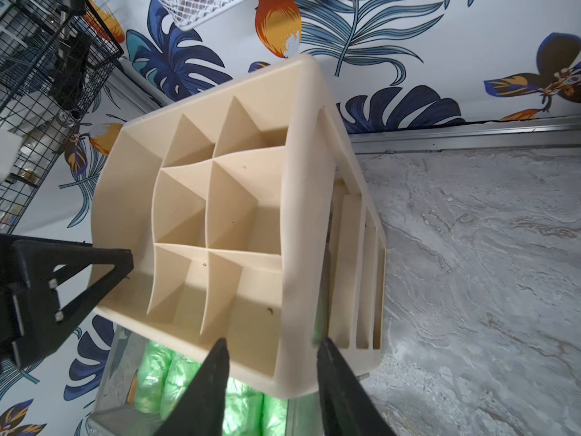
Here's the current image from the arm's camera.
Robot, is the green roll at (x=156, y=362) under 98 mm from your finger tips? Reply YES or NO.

NO.

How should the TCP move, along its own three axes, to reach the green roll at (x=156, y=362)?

Left: 105 mm, down: 116 mm, forward: 73 mm.

